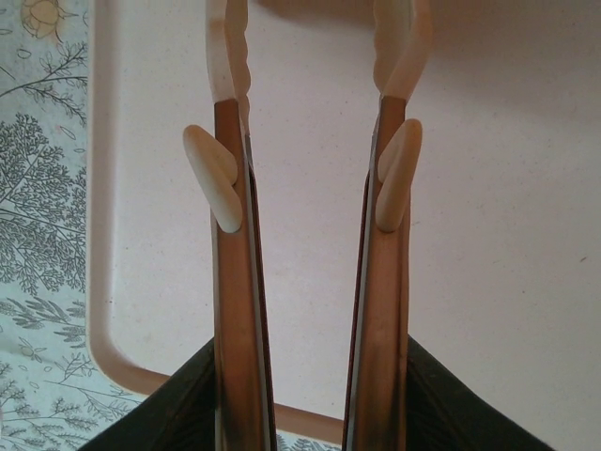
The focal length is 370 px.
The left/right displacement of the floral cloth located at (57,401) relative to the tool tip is seven inches to the left.
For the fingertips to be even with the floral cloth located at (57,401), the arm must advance four inches.
